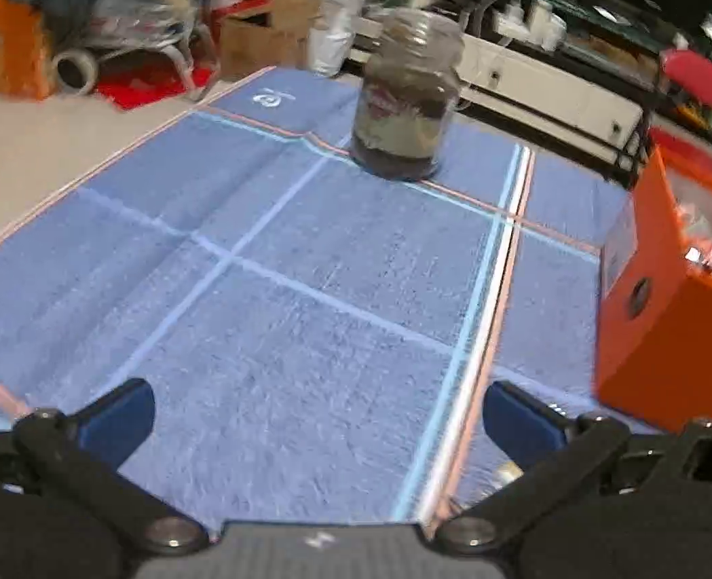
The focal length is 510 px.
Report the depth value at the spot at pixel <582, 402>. 27.3 centimeters
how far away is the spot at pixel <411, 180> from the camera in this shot 40.6 centimeters
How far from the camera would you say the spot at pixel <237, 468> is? 21.0 centimeters
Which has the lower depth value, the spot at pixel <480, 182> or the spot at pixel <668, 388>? the spot at pixel <668, 388>
